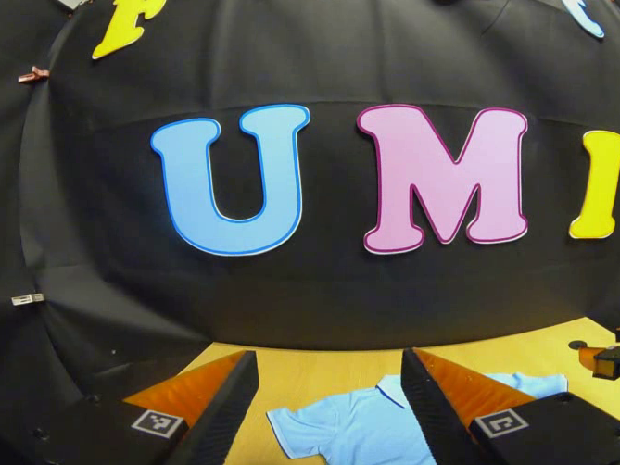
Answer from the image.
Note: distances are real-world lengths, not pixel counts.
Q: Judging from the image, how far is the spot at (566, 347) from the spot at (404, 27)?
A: about 91.3 centimetres
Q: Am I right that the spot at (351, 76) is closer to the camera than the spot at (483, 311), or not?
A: yes
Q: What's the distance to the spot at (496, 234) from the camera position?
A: about 52.0 centimetres
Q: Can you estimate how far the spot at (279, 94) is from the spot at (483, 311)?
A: about 69.4 centimetres
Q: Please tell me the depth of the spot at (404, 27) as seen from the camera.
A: about 44.1 centimetres
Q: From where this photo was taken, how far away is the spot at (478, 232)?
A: about 52.4 centimetres
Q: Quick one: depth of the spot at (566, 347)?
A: about 46.2 centimetres
